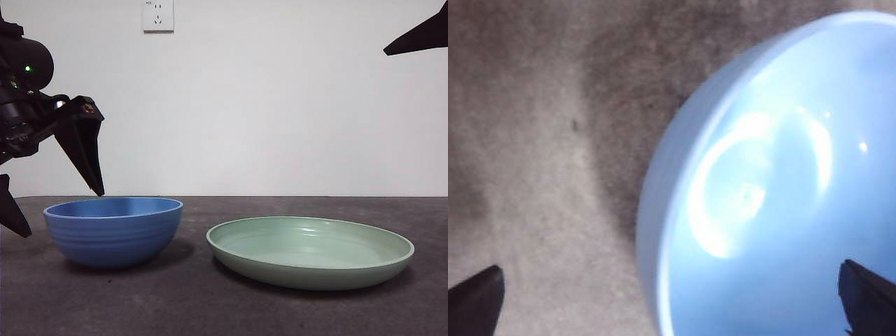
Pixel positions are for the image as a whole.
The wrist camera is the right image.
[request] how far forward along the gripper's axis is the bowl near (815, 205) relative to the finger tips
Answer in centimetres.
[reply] Measured along the approach axis, the fingertips are short of the bowl near (815, 205) by 7.6 centimetres.
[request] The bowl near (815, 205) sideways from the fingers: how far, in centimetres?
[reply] Seen from the wrist camera, the bowl near (815, 205) is offset from the fingertips by 6.1 centimetres right.
